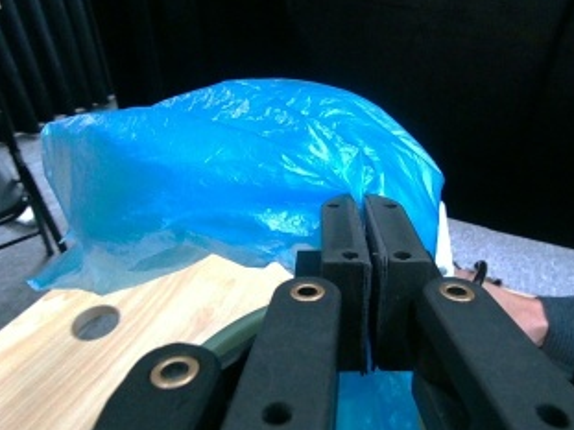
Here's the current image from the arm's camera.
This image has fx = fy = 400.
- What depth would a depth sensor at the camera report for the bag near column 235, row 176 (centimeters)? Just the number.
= 13.4
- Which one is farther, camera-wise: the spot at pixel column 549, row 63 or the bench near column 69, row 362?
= spot at pixel column 549, row 63
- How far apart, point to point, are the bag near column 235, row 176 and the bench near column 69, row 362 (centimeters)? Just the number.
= 39.8
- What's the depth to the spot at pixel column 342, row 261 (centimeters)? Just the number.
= 7.9
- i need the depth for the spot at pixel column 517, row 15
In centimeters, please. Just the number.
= 97.0
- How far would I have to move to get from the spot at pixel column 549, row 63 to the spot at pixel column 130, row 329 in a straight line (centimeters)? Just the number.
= 114.2
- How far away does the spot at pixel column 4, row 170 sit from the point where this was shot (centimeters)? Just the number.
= 107.1
